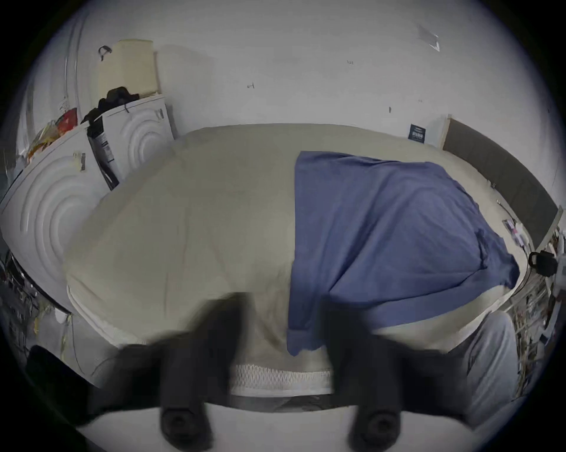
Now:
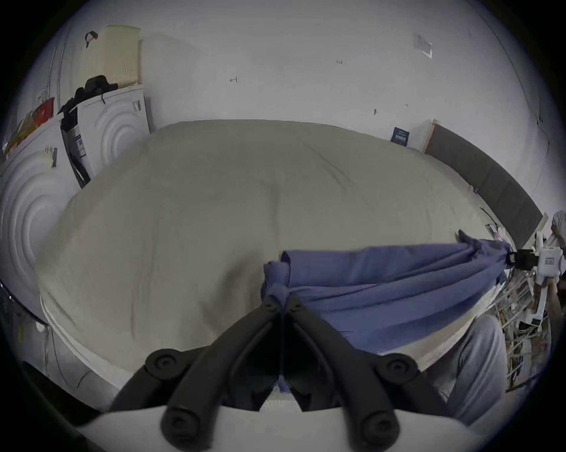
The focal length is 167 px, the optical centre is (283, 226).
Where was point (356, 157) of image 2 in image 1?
[371, 156]
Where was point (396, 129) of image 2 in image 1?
[412, 126]
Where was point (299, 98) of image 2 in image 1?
[315, 101]
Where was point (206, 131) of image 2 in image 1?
[229, 137]
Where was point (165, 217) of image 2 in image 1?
[197, 210]
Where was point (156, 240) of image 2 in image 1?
[189, 229]
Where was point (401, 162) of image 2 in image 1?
[416, 159]
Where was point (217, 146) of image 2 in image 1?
[241, 150]
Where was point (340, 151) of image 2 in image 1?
[356, 150]
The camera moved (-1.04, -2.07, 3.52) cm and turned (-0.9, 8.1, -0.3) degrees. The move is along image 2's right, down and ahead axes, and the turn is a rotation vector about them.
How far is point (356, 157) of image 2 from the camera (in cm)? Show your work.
Match in image 1: (371, 156)
Lens distortion: too large to triangulate
Depth ≈ 50.0 cm
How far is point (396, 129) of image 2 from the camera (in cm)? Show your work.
Match in image 1: (412, 126)
Lens distortion: too large to triangulate
Depth ≈ 97.3 cm
